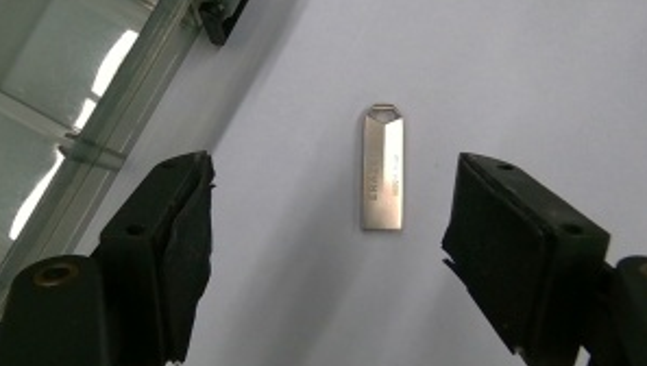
**For this image, is pixel [162, 55] less than 6 cm away from the camera? Return a boolean.**
False

**10 cm — is pixel [452, 68] closer than that to the camera? Return a boolean.**
False

**For this image, determine the depth of the small silver USB stick located at [384, 171]. Tell me briefly.**
About 14.9 cm from the camera.

**Can you tell how far pixel [478, 116] is from the camera? Tell me briefly.**
Looks like 15.5 cm.

**What is the distance between the camera and pixel [460, 314]? Tell me briefly.**
It's roughly 14.9 cm from the lens.

**Compute the depth of pixel [238, 49] in camera coordinates. Tell me briefly.**
Somewhere near 14.8 cm.

**What's the as-the-crow-flies distance from the small silver USB stick located at [384, 171] to pixel [162, 55]? Tell me briefly.**
Estimated: 7.3 cm.

